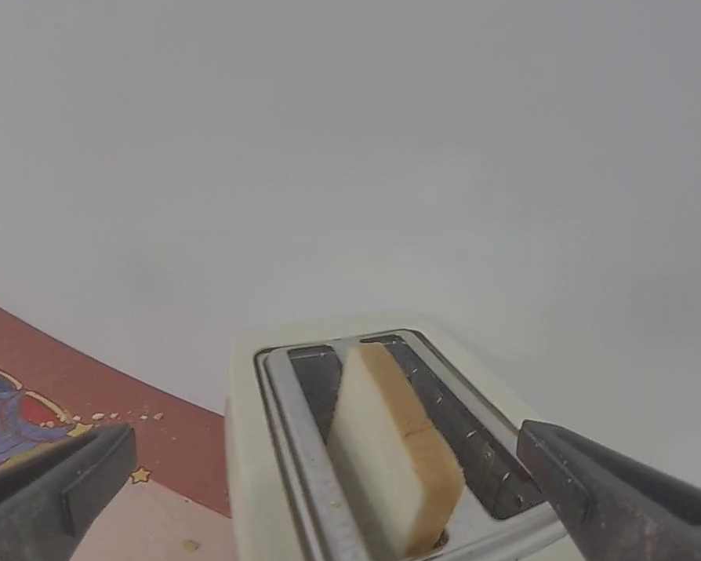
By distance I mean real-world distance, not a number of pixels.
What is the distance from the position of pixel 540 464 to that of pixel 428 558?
49 mm

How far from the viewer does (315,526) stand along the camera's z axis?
4.78 inches

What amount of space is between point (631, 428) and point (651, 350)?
0.200 feet

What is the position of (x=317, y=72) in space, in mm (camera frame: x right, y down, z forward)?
(-21, -136, 246)

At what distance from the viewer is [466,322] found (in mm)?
266

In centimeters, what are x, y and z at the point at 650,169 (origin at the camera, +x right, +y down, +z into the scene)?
(17.2, -5.8, 19.7)

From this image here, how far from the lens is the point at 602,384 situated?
0.805ft

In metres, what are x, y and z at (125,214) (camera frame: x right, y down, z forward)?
(-0.213, -0.059, 0.349)

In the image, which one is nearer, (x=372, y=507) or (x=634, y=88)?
(x=372, y=507)

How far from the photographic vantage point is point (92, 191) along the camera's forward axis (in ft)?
1.178

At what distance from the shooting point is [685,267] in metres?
0.205

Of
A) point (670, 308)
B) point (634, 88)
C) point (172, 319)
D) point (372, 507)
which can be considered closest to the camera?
point (372, 507)

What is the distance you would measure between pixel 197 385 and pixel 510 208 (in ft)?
1.067

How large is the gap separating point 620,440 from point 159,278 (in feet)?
1.309

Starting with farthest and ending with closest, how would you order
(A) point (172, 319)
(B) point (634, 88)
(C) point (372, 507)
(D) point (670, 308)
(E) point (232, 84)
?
(A) point (172, 319) → (E) point (232, 84) → (D) point (670, 308) → (B) point (634, 88) → (C) point (372, 507)

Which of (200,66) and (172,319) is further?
(172,319)

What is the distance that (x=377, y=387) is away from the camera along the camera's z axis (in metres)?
0.143

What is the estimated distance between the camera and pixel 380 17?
0.220m

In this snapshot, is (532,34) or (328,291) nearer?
(532,34)

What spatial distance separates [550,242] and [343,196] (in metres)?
0.134

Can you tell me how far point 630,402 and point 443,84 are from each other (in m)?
0.240

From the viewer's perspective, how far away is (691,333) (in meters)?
0.215

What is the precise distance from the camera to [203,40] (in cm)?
26.5
